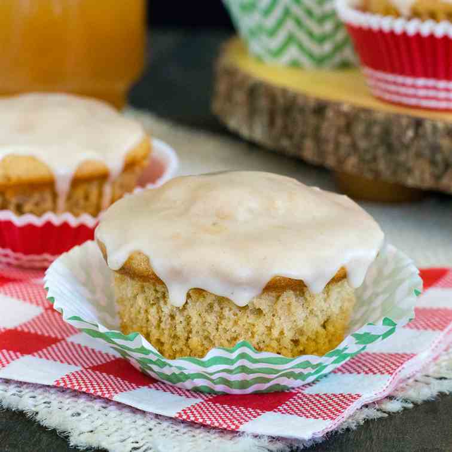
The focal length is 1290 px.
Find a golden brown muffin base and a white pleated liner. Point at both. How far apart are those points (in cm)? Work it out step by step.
Golden brown muffin base: at (233, 320), depth ≈ 33.9 cm
White pleated liner: at (220, 367), depth ≈ 33.0 cm
Difference across the image ≈ 1.2 cm
Depth difference = 33.9 - 33.0 = 0.9 cm
Total distance = sqrt(difference across the image^2 + depth difference^2) = sqrt(1.2^2 + 0.9^2) = 1.5 cm
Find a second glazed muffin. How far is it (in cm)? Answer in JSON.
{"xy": [237, 262], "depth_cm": 32.9}
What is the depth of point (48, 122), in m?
0.439
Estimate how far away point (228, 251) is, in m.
0.332
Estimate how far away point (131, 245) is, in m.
0.341
